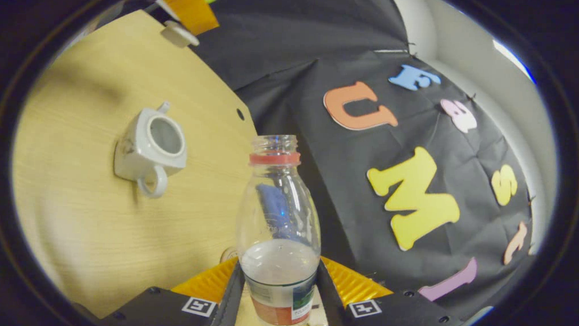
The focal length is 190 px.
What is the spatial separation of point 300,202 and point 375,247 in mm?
598

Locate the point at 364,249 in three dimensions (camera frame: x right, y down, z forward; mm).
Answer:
(268, 335, 532)

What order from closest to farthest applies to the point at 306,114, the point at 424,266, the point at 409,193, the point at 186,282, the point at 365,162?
the point at 186,282
the point at 424,266
the point at 409,193
the point at 365,162
the point at 306,114

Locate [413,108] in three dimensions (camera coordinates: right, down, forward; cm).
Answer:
(68.1, -35.6, 80.3)

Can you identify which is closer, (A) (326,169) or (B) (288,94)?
(A) (326,169)

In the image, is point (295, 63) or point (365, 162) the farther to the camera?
point (295, 63)

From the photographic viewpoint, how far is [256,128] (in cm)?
91.7

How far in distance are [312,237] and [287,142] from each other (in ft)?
0.219

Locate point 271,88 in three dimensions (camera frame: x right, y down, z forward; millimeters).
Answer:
(-109, -531, 1062)

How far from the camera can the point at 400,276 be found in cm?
43.1

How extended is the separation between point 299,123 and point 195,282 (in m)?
0.848

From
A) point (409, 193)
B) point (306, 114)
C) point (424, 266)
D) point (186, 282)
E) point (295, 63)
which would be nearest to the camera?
point (186, 282)

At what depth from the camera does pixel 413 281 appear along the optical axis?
39.8 centimetres

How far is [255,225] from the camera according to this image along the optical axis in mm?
97

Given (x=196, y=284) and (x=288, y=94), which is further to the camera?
(x=288, y=94)

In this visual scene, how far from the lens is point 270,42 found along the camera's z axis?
2.899 ft

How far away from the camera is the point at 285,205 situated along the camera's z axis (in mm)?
99

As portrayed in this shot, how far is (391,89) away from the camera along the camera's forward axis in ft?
2.972

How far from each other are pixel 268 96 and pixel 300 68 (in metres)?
0.334

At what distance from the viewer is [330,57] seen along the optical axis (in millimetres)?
1076

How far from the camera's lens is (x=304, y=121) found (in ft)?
2.827

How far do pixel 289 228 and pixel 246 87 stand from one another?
1226 mm

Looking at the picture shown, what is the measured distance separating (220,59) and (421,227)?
4.486ft
